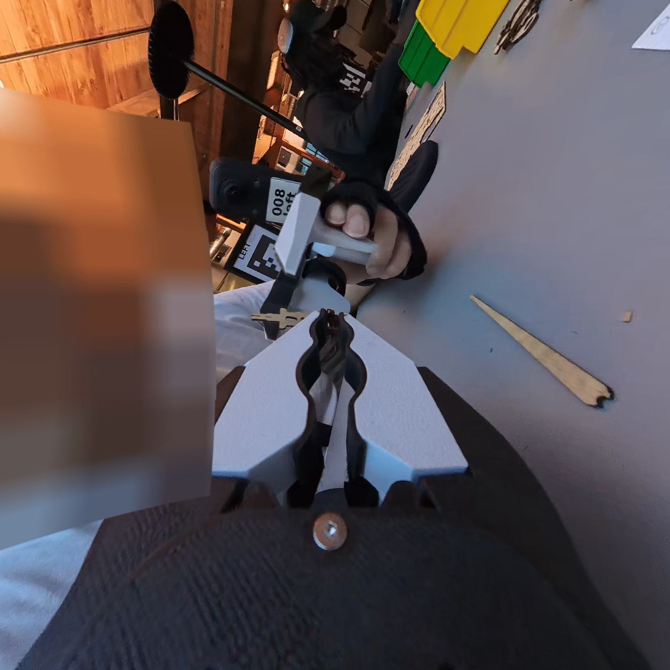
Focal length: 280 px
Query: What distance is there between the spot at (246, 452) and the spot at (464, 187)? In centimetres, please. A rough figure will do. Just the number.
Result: 31
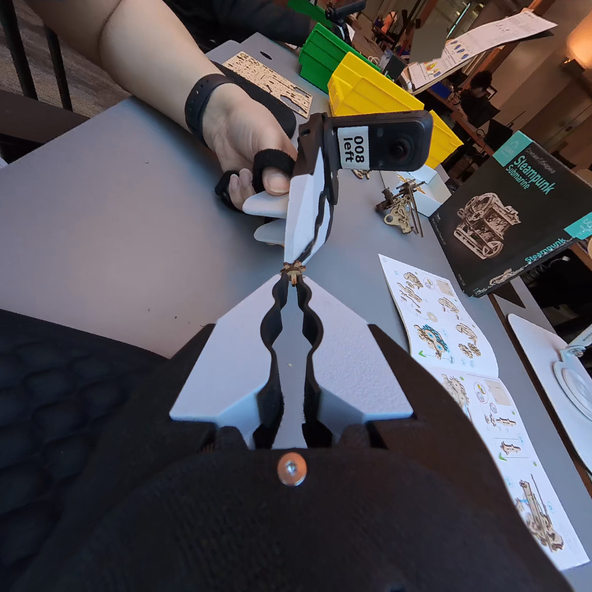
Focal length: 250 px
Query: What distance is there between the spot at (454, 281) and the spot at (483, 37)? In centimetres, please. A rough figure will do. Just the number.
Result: 124
